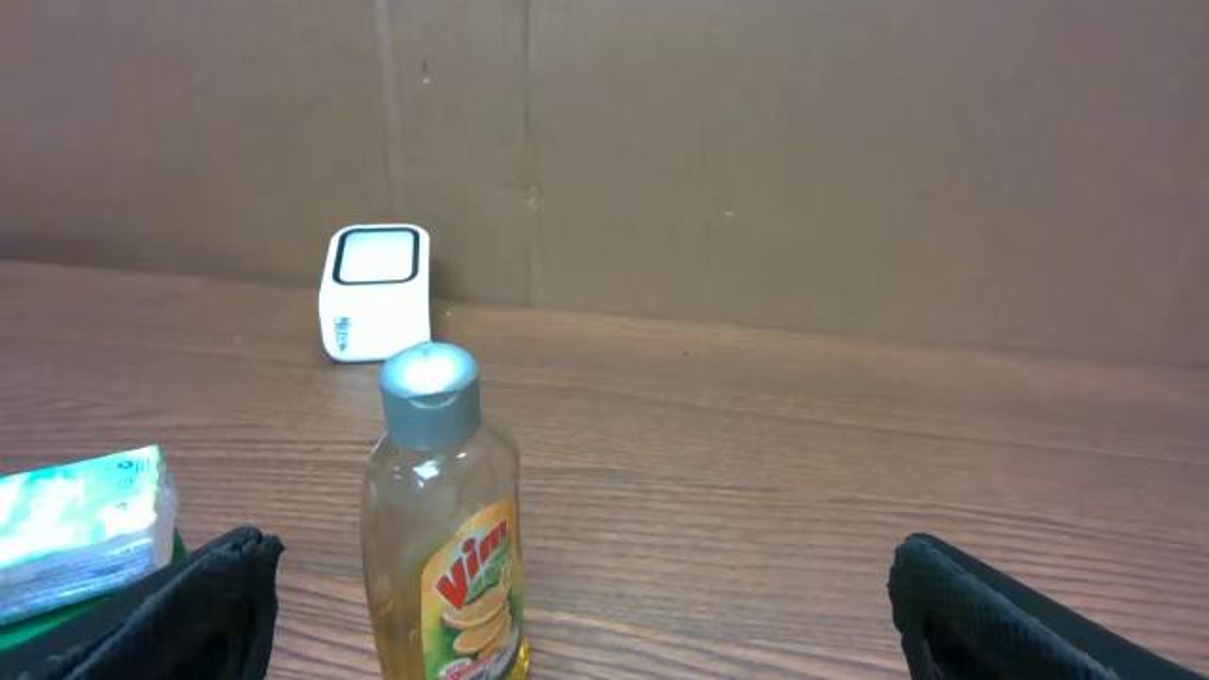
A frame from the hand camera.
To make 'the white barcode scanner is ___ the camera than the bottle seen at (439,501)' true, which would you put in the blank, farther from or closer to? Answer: Farther from
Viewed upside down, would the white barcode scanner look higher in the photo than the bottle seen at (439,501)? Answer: No
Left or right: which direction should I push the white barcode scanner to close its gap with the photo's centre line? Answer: Right
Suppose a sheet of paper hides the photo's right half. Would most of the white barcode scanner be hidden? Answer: No
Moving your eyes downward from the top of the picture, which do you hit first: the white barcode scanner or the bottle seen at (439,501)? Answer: The white barcode scanner
